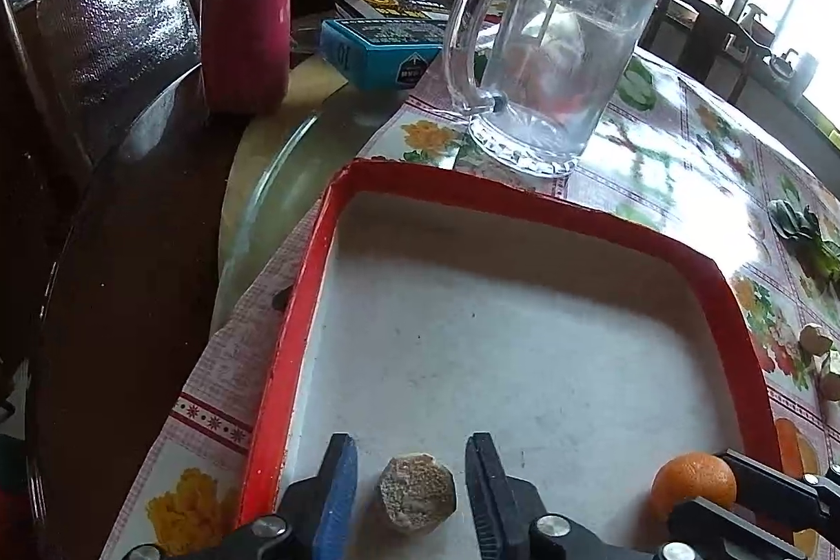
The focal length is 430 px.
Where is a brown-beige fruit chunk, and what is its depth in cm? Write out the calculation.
Position in the image: (417, 492)
Edges: (380, 499), (454, 486)
Size in the image = sqrt((454 - 380)^2 + (499 - 486)^2) = 75 px
Actual size: about 2.1 cm
Depth = focal length * actual size / size in the image = 430 * 2.1 / 75 = 12.0 cm
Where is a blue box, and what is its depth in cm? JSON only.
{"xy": [383, 50], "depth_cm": 24.6}
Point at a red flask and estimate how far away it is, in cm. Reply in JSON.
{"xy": [245, 29], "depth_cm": 22.4}
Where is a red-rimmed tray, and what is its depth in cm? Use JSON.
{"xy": [717, 298], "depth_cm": 18.4}
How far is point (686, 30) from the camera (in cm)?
90.8
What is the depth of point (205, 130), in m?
0.27
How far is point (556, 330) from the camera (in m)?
0.17
